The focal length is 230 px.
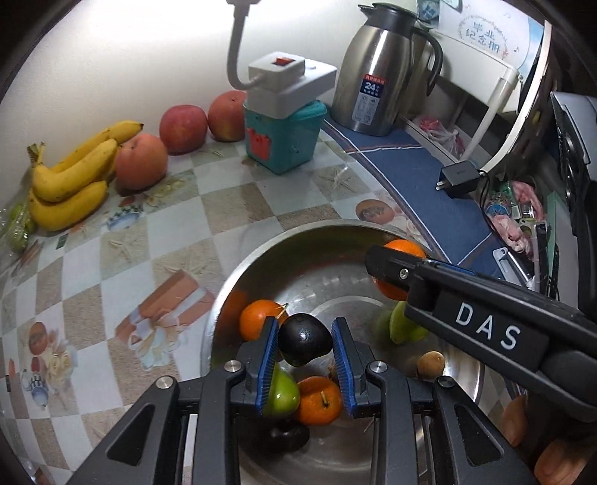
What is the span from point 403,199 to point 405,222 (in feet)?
0.153

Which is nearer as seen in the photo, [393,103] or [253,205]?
[253,205]

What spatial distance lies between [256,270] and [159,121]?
0.318m

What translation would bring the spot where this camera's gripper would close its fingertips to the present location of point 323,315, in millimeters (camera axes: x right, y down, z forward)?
(18, 9, 57)

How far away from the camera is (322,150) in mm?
309

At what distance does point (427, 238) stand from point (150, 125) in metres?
0.442

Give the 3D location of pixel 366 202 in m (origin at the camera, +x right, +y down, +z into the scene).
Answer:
(0.077, -0.073, 0.263)

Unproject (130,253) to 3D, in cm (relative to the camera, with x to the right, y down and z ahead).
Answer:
(-17.4, -1.0, 18.5)

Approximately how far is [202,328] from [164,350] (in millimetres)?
39

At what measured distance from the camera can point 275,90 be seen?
0.160 m

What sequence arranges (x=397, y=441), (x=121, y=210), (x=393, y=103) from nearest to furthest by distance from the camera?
(x=397, y=441)
(x=121, y=210)
(x=393, y=103)

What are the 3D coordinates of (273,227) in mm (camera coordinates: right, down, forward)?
(-28, -35, 223)

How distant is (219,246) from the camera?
20.3cm

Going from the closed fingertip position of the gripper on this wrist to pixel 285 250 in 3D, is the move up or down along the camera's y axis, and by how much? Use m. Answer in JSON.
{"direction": "up", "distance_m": 0.045}

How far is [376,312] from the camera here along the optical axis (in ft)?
0.640

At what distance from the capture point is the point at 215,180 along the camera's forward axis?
24.6cm

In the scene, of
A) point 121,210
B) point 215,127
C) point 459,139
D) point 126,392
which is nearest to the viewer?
point 126,392

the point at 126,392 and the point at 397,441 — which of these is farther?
the point at 126,392

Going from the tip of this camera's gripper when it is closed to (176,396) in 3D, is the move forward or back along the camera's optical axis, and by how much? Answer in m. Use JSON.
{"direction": "back", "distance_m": 0.069}

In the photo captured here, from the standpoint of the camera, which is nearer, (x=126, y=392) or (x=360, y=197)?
(x=126, y=392)

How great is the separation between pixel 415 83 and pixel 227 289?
2.117ft

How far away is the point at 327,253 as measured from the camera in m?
0.204

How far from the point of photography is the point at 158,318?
16.3cm

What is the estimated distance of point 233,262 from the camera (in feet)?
0.647

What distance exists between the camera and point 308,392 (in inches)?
5.15

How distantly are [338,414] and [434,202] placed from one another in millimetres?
304

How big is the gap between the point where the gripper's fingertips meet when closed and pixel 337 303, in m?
0.071
